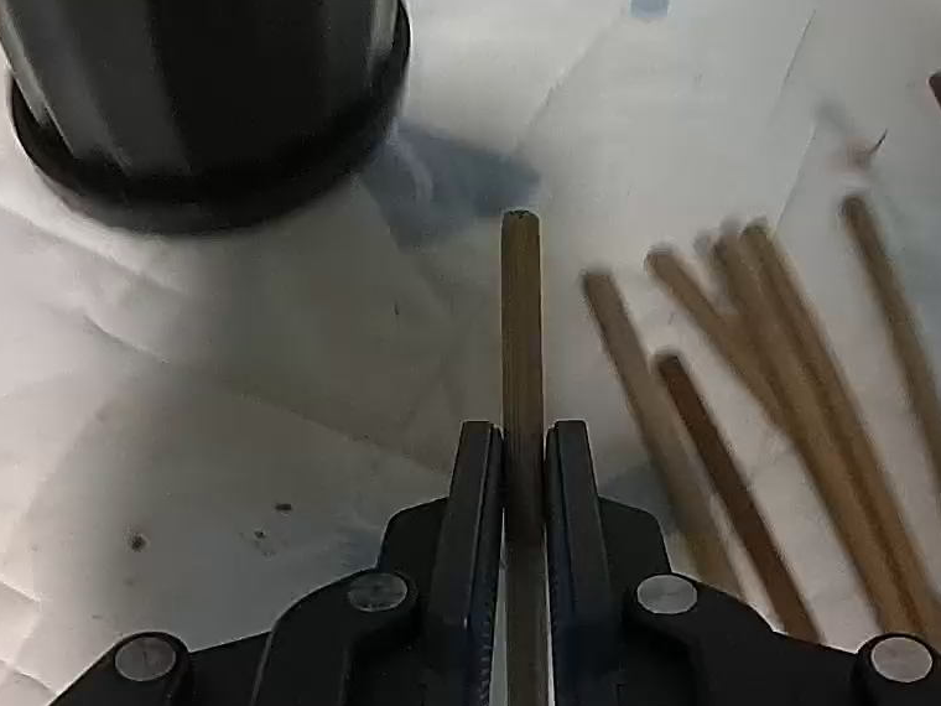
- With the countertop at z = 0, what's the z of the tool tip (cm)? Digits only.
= 3.3
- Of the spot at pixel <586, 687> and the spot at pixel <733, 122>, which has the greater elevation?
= spot at pixel <586, 687>
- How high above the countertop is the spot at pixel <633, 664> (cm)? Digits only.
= 7.8
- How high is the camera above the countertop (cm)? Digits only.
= 16.1
